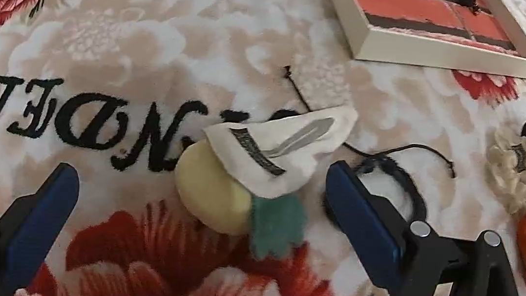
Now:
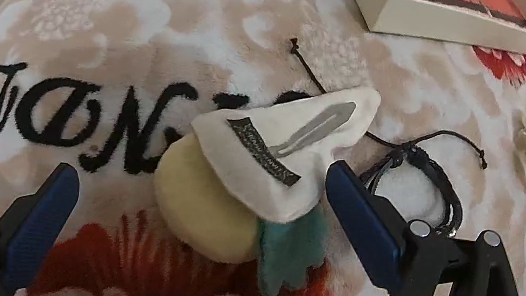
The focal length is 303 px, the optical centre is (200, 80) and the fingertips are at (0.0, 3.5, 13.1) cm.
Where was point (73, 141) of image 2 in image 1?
[106, 145]
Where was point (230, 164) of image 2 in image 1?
[234, 163]
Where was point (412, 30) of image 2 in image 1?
[393, 57]
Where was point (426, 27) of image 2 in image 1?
[406, 55]
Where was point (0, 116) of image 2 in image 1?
[39, 123]
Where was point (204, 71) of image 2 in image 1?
[213, 92]
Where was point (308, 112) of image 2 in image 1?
[295, 126]
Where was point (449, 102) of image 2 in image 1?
[422, 120]
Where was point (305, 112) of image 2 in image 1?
[293, 125]
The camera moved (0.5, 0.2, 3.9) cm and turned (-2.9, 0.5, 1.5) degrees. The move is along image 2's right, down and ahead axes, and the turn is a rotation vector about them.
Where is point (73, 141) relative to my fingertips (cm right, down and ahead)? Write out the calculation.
In image 1: (106, 145)
Lens distortion: too large to triangulate
Depth ≈ 14.2 cm
Right of the camera ≈ -6.5 cm
Down from the camera ≈ 3.1 cm
Offset = (right, down, depth) − fingertips = (-6.5, 3.1, 14.2) − (0.0, 3.5, 13.1) = (-6.5, -0.4, 1.1) cm
Between the fingers? no
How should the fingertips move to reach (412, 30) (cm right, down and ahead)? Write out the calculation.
In image 1: (393, 57)
Lens distortion: too large to triangulate
Depth ≈ 18.0 cm
Right of the camera ≈ 15.6 cm
Down from the camera ≈ -3.7 cm
Offset = (right, down, depth) − fingertips = (15.6, -3.7, 18.0) − (0.0, 3.5, 13.1) = (15.6, -7.2, 4.9) cm
Between the fingers? no
